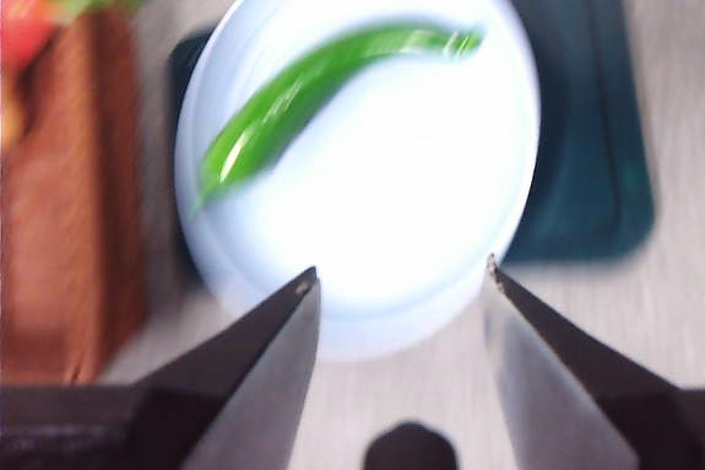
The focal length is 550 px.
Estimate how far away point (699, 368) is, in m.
0.216
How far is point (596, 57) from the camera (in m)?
0.234
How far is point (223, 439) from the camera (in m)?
0.076
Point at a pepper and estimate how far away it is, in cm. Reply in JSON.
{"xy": [314, 96], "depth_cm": 27.6}
